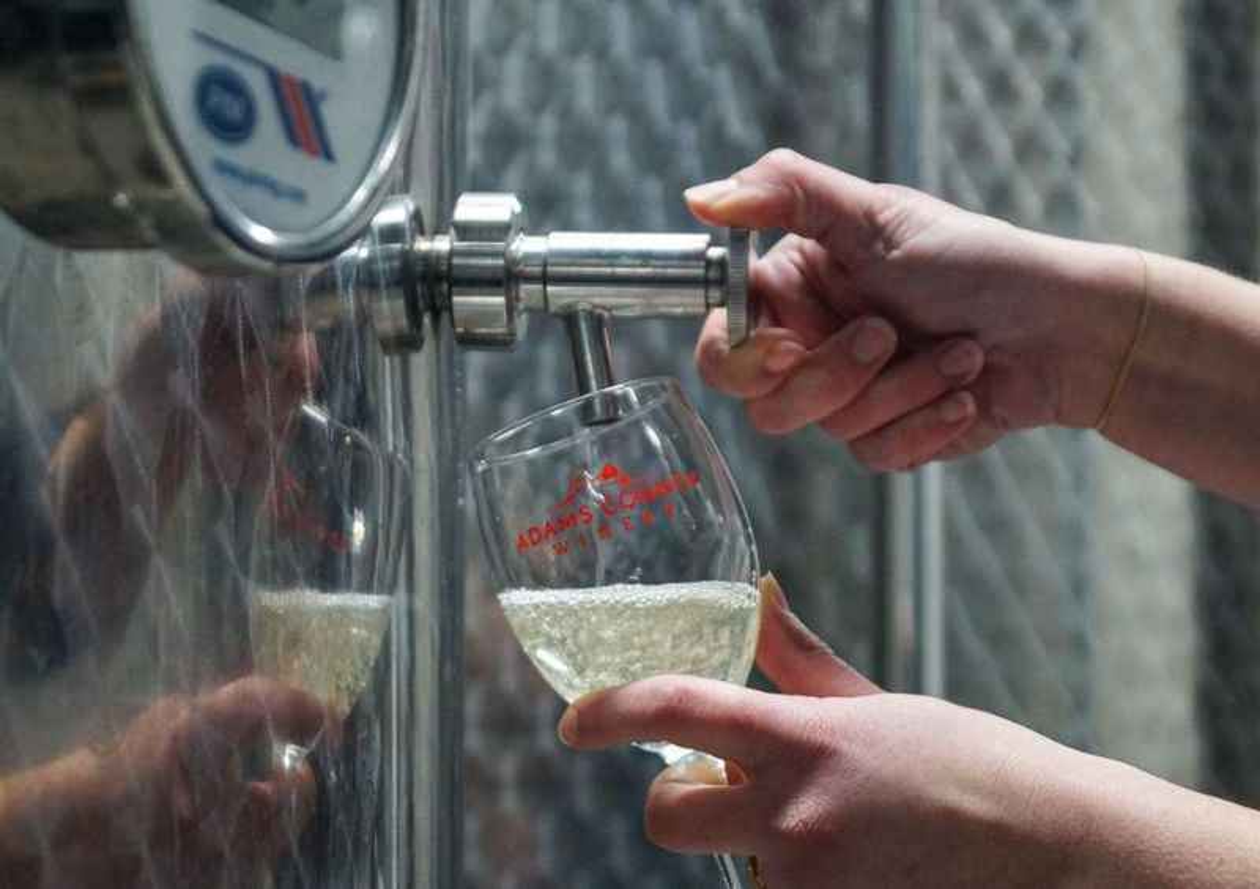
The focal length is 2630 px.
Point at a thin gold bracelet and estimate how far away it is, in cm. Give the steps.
Location: (1133, 345)
Endpoints: (1101, 431), (1145, 254)
Size in pixels = sqrt((1145 - 1101)^2 + (431 - 254)^2) = 182 px
Real size: about 5.7 cm
Depth = focal length * real size / size in pixels = 2630 * 5.7 / 182 = 82.4 cm
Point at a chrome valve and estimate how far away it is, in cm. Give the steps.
Location: (544, 278)
Endpoints: (355, 268), (745, 287)
Size in pixels = sqrt((745 - 355)^2 + (287 - 268)^2) = 390 px
Real size: about 9.4 cm
Depth = focal length * real size / size in pixels = 2630 * 9.4 / 390 = 63.4 cm
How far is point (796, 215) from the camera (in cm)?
74.1
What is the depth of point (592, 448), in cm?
59.7
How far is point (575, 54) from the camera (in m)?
1.04
